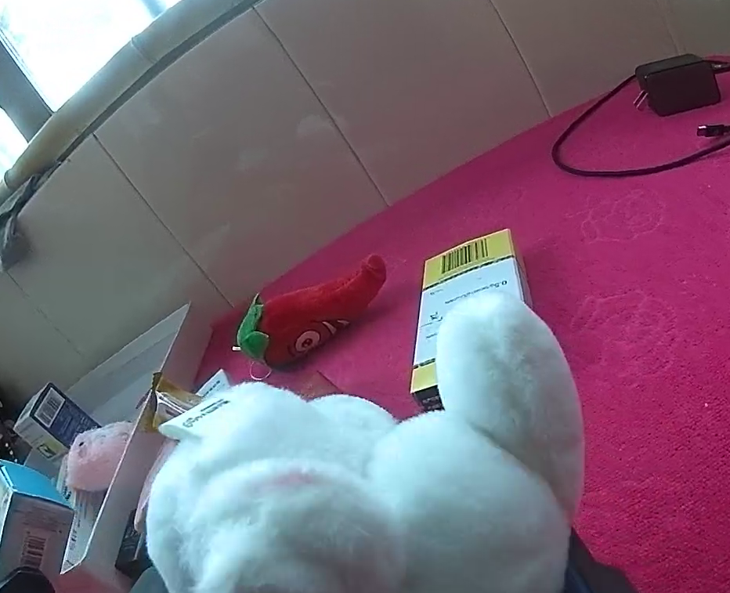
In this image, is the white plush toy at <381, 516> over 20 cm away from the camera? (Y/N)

N

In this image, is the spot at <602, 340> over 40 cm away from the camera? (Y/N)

N

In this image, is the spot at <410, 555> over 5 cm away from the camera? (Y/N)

Y

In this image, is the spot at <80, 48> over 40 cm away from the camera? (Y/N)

Y

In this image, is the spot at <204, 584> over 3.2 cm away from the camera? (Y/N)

Y

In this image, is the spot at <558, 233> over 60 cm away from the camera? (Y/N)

N

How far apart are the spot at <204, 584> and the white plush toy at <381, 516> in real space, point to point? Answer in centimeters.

3

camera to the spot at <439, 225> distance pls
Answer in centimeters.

39

